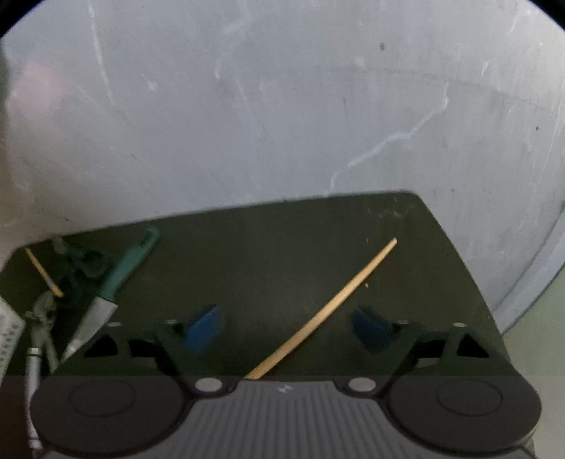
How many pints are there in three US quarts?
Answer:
Six pints
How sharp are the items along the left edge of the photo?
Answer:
They look rather soft and blurry.
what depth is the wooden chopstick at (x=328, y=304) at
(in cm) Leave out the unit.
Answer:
18.5
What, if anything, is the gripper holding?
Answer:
Nothing
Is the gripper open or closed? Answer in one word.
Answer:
Open
